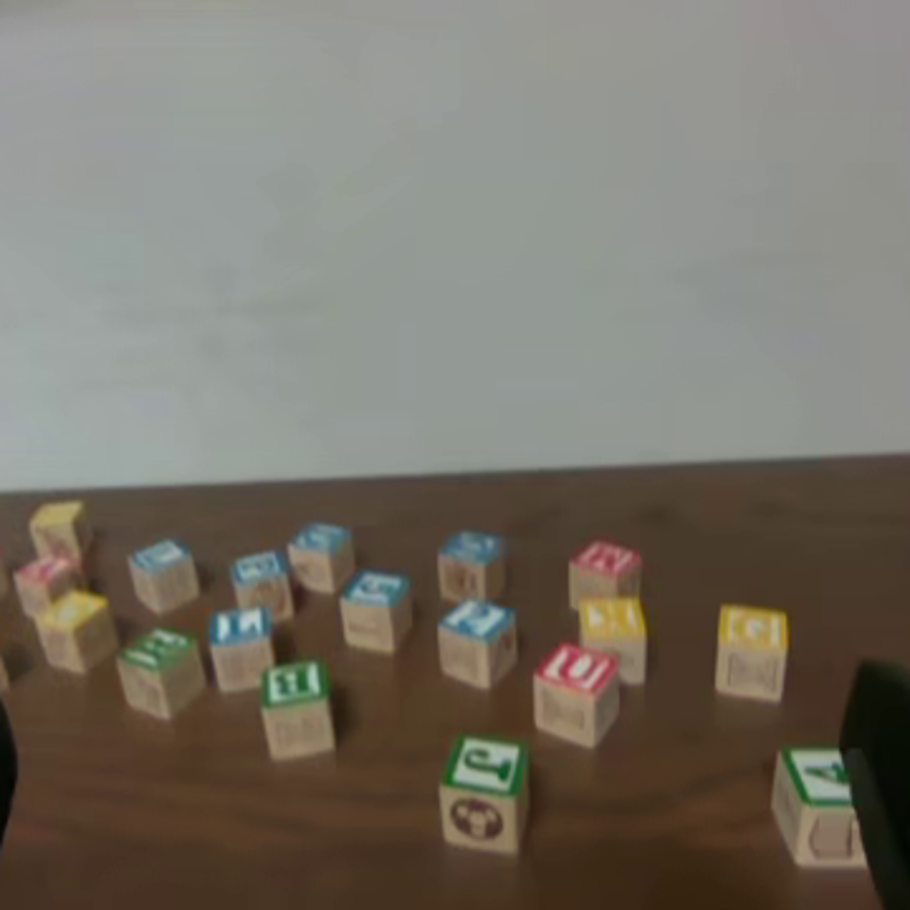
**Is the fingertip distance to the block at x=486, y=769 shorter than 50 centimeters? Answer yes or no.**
Yes

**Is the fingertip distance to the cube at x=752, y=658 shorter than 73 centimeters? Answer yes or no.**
Yes

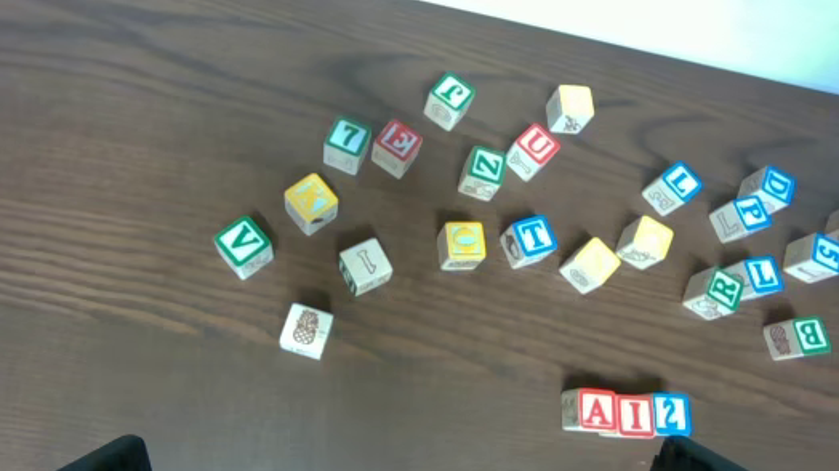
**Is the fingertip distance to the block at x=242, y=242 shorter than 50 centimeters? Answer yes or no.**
Yes

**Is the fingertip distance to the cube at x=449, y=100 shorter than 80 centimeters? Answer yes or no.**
Yes

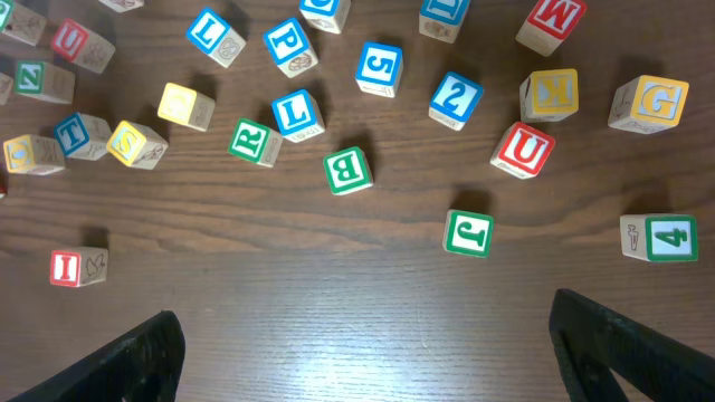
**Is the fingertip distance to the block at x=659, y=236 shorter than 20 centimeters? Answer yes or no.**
No

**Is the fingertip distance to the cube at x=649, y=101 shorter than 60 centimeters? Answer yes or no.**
Yes

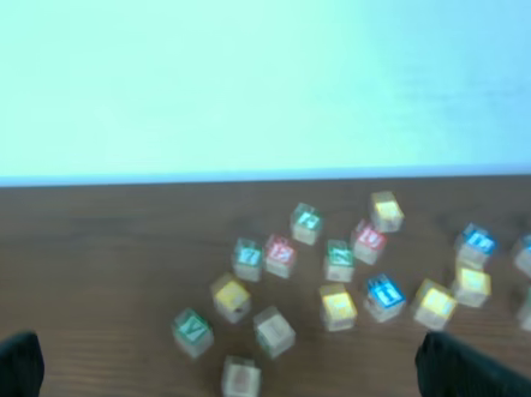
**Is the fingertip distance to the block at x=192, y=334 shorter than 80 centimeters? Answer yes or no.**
Yes

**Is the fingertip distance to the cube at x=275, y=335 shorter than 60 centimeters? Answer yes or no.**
Yes

